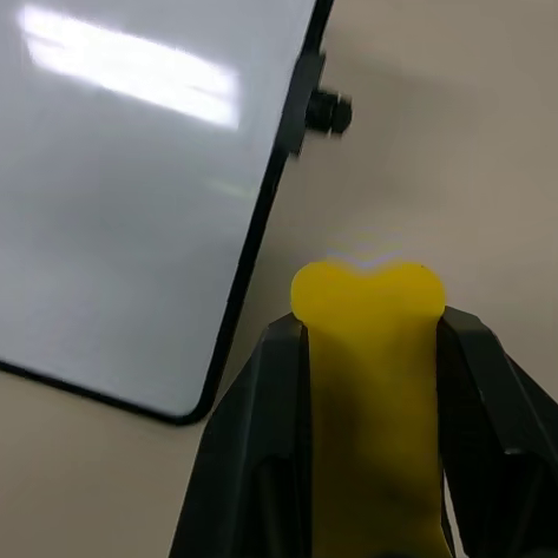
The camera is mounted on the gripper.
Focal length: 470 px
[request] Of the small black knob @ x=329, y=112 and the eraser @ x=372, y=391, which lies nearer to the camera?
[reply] The eraser
